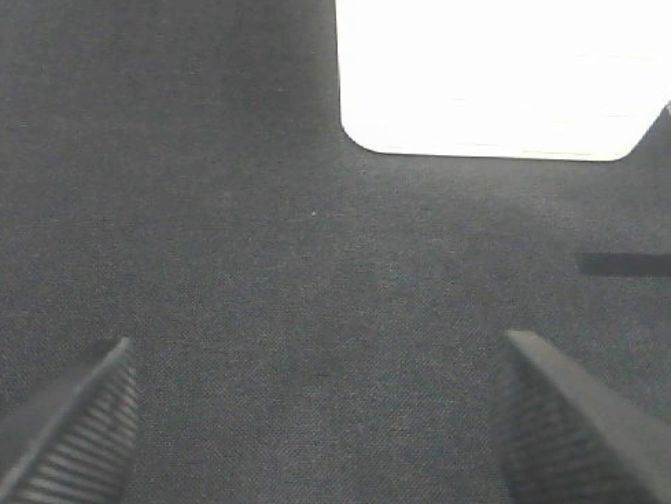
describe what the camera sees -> Two ribbed gripper fingers are open over a dark fabric surface, with a bright white flat object with rounded or angled corners at the top right and a dark strip at the right edge.
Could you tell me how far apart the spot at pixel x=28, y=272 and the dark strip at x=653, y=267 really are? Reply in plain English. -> Measured point to point, the spot at pixel x=28, y=272 and the dark strip at x=653, y=267 are 38.4cm apart.
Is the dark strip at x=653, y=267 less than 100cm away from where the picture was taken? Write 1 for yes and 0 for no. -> 1
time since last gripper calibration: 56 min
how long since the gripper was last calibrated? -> 56 min
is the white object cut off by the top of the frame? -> yes, it is
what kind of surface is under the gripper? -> dark woven fabric
